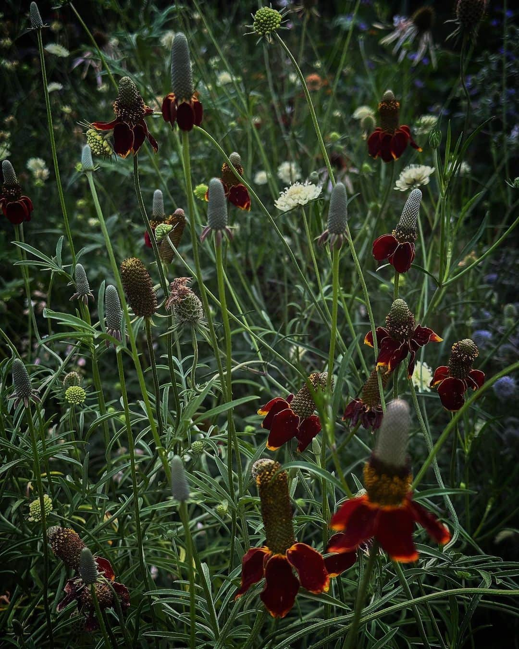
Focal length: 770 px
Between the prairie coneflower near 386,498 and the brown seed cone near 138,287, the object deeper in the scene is the brown seed cone.
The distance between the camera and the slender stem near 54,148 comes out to 15.2 inches.
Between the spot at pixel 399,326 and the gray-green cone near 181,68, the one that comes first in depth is the gray-green cone near 181,68.
